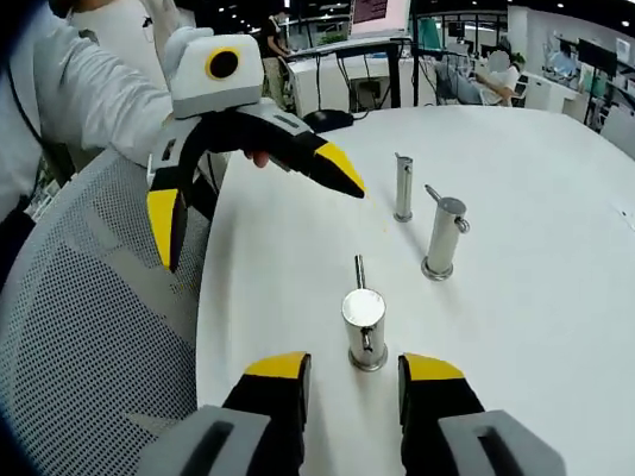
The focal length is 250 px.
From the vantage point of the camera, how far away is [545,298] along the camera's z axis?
0.451 feet

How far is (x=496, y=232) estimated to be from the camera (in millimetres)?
200

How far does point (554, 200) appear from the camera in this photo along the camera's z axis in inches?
8.45

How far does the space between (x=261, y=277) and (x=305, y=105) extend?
195.3cm

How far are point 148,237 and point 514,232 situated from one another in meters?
0.367

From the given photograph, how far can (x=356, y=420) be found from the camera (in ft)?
0.387

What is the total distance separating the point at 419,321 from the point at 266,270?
5.28 inches

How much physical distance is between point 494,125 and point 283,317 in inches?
21.80

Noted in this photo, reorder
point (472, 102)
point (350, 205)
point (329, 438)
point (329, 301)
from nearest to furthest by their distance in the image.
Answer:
point (329, 438)
point (329, 301)
point (350, 205)
point (472, 102)

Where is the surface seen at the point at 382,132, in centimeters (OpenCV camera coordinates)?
(11.1, -18.8, 40.7)

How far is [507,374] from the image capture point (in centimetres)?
11.1

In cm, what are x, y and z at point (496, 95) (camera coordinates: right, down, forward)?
(145.9, -123.4, 145.4)

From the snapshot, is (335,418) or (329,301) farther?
(329,301)

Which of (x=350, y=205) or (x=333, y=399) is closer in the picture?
(x=333, y=399)

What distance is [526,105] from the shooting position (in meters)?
2.015

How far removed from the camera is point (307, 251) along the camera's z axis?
0.747 feet

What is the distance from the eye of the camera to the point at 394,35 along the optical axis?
0.471 meters

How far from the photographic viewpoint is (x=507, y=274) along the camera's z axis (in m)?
0.165

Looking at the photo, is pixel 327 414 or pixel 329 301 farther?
pixel 329 301

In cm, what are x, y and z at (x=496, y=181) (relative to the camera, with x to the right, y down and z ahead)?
(22.8, -7.6, 25.8)

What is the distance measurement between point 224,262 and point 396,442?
21.3 cm

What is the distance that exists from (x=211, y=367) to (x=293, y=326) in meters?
0.073

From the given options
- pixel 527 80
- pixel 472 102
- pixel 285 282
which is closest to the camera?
pixel 285 282
